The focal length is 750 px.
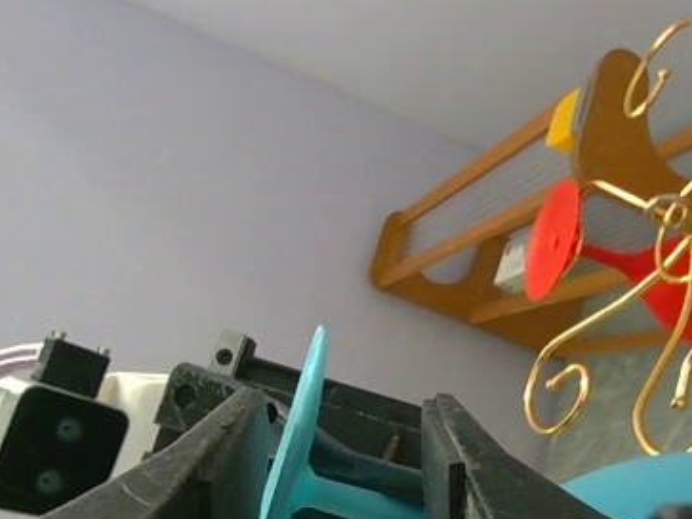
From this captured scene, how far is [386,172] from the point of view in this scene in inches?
41.22

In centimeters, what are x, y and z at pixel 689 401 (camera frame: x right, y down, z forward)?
(35.9, 14.8, 76.0)

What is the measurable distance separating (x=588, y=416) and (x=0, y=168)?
2.553 feet

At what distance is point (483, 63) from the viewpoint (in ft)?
3.08

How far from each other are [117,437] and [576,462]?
0.77 metres

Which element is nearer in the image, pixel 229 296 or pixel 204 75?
pixel 229 296

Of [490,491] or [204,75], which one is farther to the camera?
[204,75]

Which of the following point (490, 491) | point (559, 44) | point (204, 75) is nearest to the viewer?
point (490, 491)

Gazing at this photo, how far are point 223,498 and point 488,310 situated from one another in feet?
2.85

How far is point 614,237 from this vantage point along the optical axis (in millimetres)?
469

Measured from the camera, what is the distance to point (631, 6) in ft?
2.61

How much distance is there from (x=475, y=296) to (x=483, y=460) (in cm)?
91.4

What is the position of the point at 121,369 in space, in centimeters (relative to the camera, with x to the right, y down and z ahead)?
(-26.4, 12.9, 88.3)

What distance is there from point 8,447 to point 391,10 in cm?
76.5

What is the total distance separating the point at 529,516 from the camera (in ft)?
0.26

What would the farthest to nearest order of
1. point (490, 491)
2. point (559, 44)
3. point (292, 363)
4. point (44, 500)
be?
1. point (292, 363)
2. point (559, 44)
3. point (44, 500)
4. point (490, 491)

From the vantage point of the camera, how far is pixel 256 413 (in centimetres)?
13.4

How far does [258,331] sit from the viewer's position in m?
0.94

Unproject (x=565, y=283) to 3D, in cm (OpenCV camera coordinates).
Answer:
(23.1, 2.5, 78.0)

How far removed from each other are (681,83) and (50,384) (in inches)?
32.38

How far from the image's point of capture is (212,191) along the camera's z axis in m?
0.97

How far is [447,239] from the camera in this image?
2.529ft

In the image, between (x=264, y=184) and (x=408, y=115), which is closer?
(x=264, y=184)
